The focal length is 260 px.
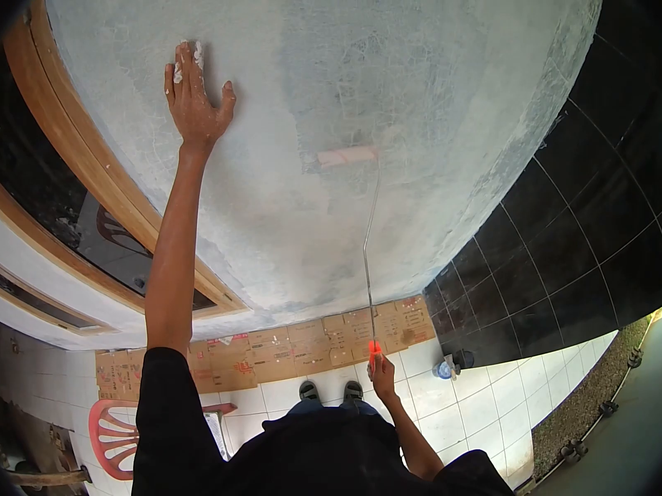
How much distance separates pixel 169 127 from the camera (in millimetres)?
299

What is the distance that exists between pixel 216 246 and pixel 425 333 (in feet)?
4.698

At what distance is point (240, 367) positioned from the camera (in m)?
1.434

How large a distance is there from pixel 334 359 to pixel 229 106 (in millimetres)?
1497

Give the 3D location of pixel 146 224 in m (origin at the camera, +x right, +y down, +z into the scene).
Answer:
(-0.414, -0.055, 0.462)

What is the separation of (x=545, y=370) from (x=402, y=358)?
134.4 centimetres

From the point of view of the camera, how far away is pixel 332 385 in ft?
4.532

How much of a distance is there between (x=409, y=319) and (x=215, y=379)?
4.482ft

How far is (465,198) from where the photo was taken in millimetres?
743

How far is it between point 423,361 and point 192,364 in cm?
156.2

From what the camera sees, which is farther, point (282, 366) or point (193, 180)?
point (282, 366)

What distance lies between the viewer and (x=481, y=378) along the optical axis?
138.1cm

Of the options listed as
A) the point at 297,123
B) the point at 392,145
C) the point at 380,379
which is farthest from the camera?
the point at 380,379

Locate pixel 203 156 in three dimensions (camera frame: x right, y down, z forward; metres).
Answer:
(-0.184, -0.133, 0.317)

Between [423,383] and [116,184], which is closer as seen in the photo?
[116,184]

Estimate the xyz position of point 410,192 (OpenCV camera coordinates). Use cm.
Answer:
(20.9, -14.7, 63.6)

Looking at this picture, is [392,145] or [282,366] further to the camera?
[282,366]

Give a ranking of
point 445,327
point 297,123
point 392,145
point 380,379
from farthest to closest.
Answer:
point 445,327, point 380,379, point 392,145, point 297,123

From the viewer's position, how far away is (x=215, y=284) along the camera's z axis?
84.0cm

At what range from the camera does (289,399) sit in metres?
1.340

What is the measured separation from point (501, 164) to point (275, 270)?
80.8 cm

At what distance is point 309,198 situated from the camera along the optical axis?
0.565m

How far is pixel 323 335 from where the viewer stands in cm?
153.7
